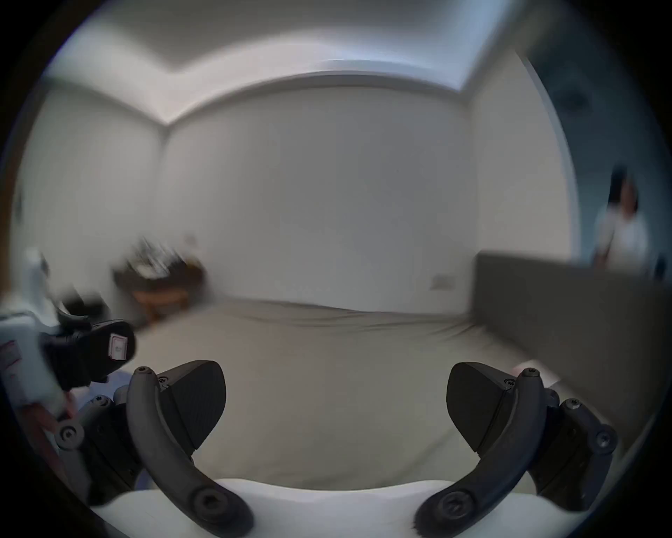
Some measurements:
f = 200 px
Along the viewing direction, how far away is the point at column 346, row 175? 1.31 meters
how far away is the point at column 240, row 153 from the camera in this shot 1.36 meters
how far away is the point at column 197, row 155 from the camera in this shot 1.40 meters
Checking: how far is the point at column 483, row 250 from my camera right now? 1.15 meters
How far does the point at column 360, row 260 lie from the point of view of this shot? 1.39 meters
